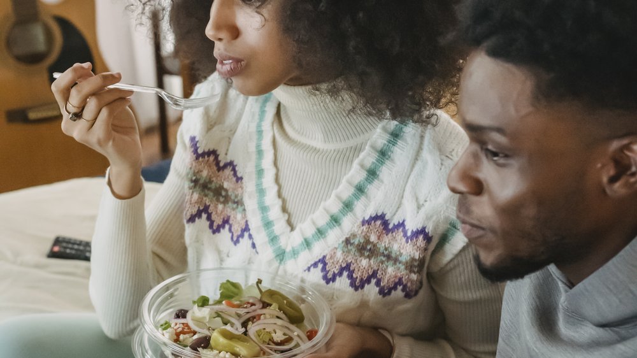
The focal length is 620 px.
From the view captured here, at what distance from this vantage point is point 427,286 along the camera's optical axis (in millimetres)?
891

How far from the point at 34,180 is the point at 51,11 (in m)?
0.64

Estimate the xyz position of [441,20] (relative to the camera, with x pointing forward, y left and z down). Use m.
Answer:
(0.77, -0.15, -0.20)

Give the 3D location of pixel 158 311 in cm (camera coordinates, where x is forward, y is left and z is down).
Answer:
(84, 22, 18)

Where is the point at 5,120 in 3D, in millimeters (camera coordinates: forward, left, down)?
(2242, 1141, -215)

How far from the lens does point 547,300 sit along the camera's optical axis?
25.0 inches

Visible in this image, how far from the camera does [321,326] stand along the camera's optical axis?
774mm

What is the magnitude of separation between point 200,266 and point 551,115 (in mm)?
712

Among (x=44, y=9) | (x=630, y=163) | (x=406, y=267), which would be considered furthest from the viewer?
(x=44, y=9)

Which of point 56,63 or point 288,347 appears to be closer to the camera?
point 288,347

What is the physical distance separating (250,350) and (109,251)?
0.39 metres

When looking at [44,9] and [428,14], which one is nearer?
[428,14]

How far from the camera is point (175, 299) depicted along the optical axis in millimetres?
877

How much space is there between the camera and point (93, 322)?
103 cm

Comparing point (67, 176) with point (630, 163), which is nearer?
point (630, 163)

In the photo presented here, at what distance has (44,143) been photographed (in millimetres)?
2338

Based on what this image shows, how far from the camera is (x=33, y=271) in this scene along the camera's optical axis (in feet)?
4.31

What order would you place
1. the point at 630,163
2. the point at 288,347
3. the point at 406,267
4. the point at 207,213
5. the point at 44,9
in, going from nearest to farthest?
1. the point at 630,163
2. the point at 288,347
3. the point at 406,267
4. the point at 207,213
5. the point at 44,9

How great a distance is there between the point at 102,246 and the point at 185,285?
7.1 inches

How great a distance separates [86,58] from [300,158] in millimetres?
1774

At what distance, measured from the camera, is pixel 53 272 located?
1.33 meters

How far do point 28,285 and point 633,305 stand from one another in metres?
1.16

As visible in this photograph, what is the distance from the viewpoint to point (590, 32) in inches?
17.2
